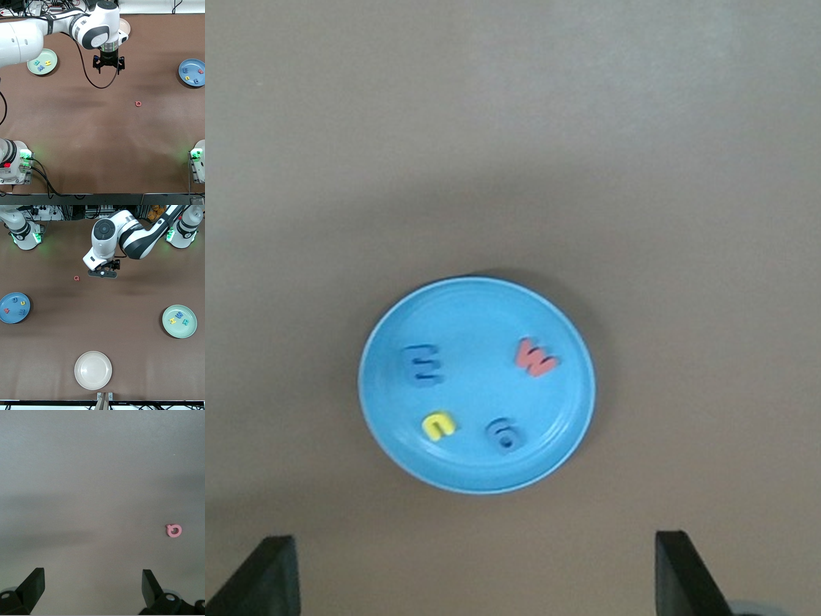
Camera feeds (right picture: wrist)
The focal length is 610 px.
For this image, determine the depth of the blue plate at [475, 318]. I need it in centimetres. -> Depth: 51.2 centimetres.
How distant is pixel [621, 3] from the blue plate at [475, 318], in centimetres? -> approx 26.3 centimetres
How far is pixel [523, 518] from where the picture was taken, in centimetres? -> Somewhere near 57.0 centimetres.
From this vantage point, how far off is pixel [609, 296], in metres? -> Its depth is about 0.505 metres.
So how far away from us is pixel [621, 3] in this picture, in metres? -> 0.442 metres, roughly.
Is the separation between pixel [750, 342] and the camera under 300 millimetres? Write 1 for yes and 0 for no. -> 0
